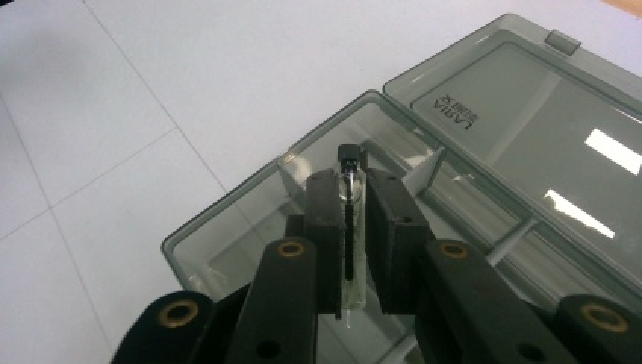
Question: Which of these is closer to the viewer: the spot at pixel 134,18 or the spot at pixel 153,232? Answer in a sentence.
Answer: Between the spot at pixel 134,18 and the spot at pixel 153,232, the one closer to the camera is the spot at pixel 153,232.

Question: How far is the spot at pixel 415,163 from where the picture was taken? Tell me briefly.
Answer: The depth of the spot at pixel 415,163 is 19.8 centimeters.

Question: camera to the spot at pixel 276,229 distance pls
Answer in a sentence.
Answer: The camera depth at the spot at pixel 276,229 is 18.5 centimeters.

